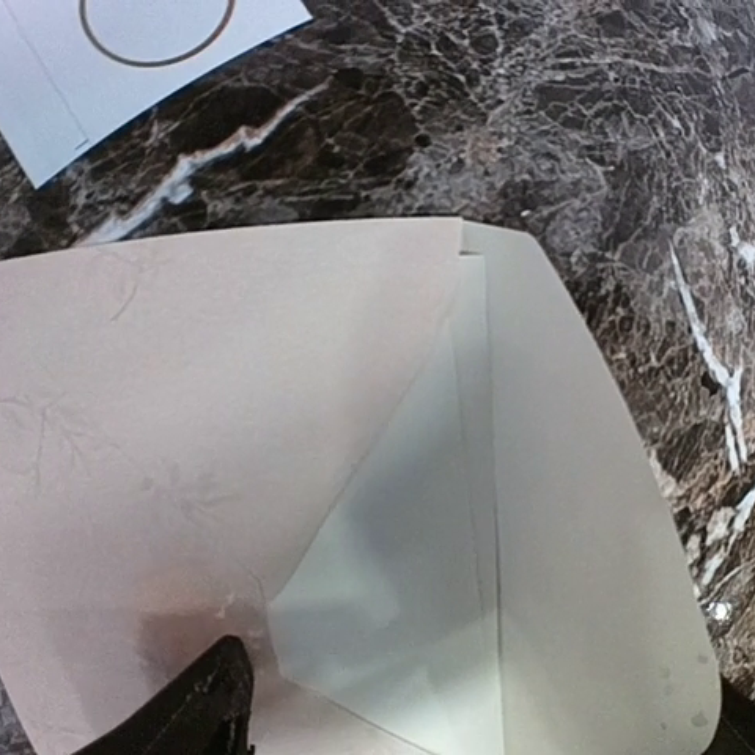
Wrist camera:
If the robot grabbed the small white card seen at (62,71) when it meant to grab the envelope seen at (342,447), did it err to the right or left?
left
To place a cup beside the envelope seen at (342,447) on the side away from the small white card seen at (62,71), should it go right or left of the envelope seen at (342,447) in the image?
right
